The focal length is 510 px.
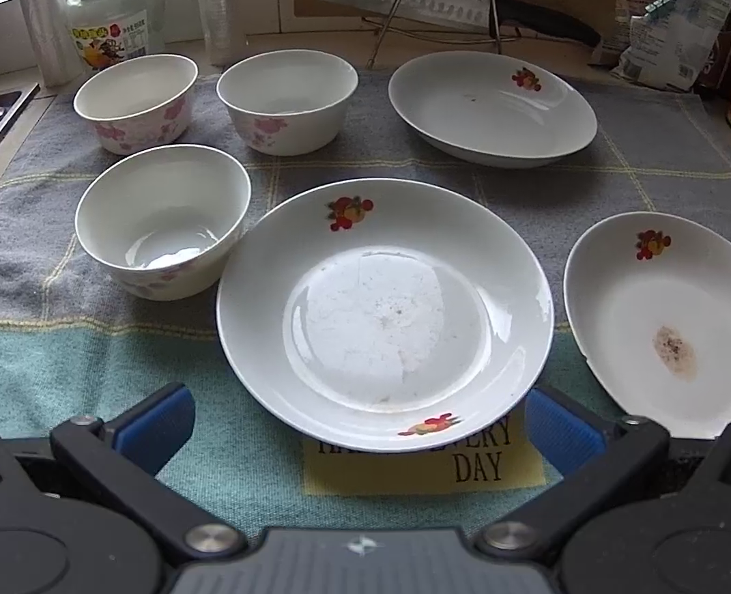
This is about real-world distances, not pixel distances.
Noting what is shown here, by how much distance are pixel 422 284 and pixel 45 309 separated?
0.787 feet

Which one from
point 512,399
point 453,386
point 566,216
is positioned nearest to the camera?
point 512,399

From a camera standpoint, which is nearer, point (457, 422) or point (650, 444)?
point (650, 444)

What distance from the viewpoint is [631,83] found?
498 mm

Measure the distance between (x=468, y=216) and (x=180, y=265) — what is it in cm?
17.2

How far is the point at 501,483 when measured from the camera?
9.11 inches

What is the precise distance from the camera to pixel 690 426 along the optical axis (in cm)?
23.9

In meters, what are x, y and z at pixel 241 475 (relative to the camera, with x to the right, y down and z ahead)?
(-0.059, 0.086, 0.230)

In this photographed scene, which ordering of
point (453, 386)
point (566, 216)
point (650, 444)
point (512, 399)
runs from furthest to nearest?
point (566, 216)
point (453, 386)
point (512, 399)
point (650, 444)

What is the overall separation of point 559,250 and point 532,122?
0.155 m

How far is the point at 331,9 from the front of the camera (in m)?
0.445

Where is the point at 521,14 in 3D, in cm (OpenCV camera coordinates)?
(15.7, -27.9, 43.3)

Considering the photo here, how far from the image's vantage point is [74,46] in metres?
0.458

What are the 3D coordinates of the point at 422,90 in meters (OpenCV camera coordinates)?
(0.051, -0.183, 0.425)

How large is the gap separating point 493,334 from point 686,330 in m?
0.137

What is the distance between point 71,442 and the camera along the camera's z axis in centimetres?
8.3

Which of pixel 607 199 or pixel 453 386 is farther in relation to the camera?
pixel 607 199

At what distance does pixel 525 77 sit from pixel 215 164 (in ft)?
1.019

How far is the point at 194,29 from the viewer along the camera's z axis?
0.524 meters

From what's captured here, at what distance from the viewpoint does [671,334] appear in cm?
27.9

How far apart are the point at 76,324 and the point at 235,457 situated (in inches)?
5.11

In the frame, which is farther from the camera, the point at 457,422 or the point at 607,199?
the point at 607,199

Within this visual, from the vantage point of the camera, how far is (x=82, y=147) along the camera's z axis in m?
0.385
